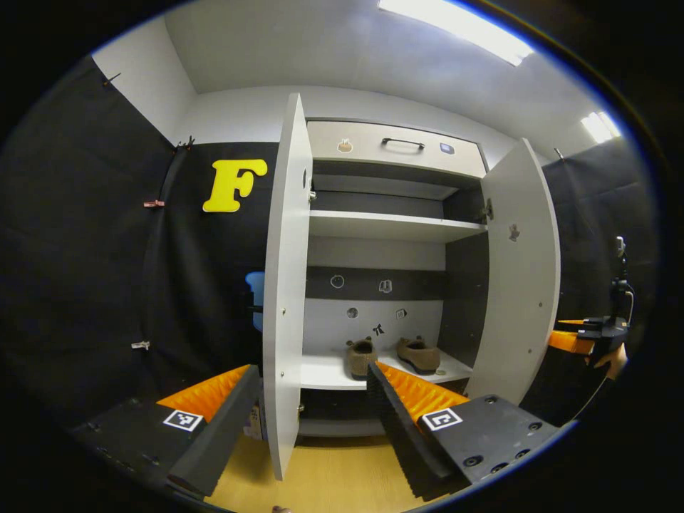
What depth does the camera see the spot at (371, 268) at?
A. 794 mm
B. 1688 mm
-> A
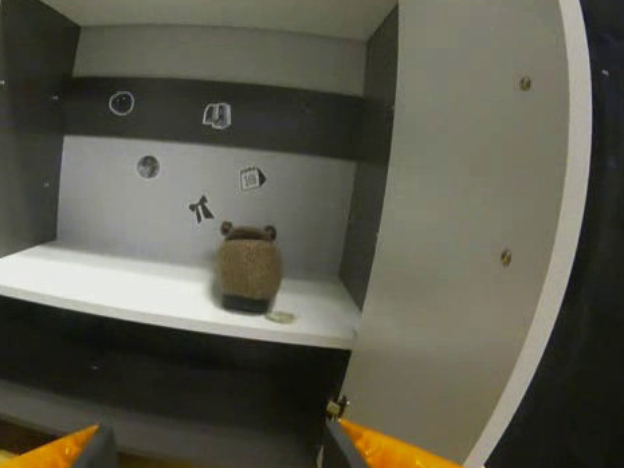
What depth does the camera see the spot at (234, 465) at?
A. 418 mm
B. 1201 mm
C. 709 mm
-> A
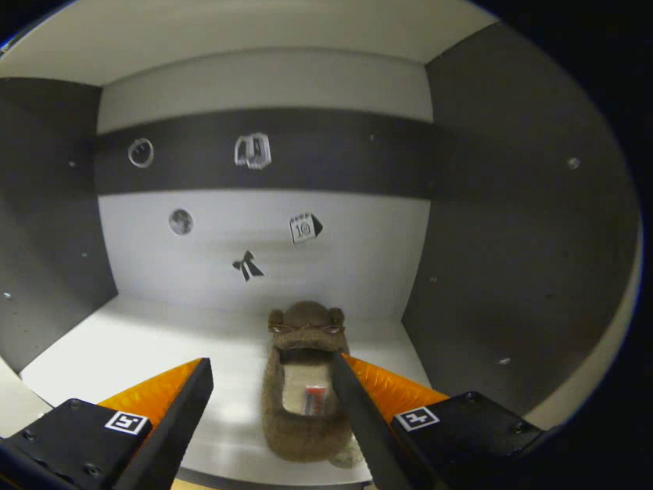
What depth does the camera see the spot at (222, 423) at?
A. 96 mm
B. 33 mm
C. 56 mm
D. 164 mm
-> D
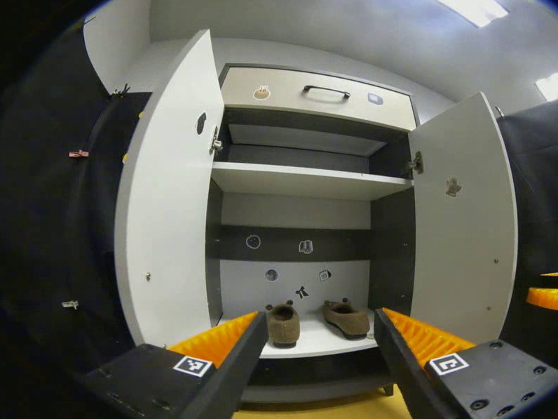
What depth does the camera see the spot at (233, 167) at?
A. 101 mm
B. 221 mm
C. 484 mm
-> C
